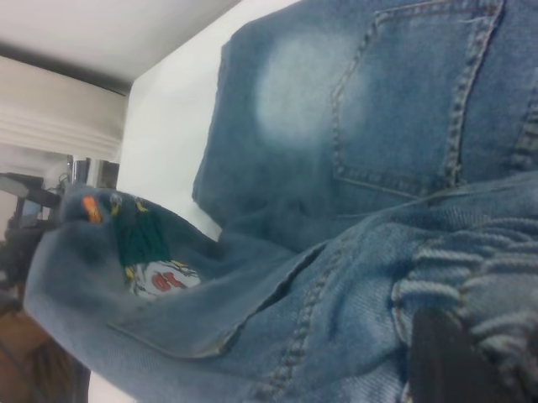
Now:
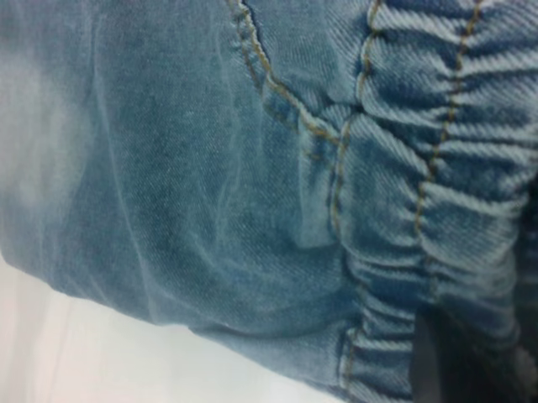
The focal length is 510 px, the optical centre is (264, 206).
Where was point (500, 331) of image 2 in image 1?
on the gripper
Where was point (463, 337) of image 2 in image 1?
on the gripper
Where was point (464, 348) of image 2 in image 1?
on the gripper
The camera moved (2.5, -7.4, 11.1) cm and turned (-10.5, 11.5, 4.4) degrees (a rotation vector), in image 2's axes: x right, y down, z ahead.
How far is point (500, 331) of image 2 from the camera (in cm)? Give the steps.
In image 1: it moves with the camera, so can't triangulate
Depth ≈ 10.8 cm
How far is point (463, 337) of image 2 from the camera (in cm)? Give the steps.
In image 1: it moves with the camera, so can't triangulate
Depth ≈ 10.8 cm
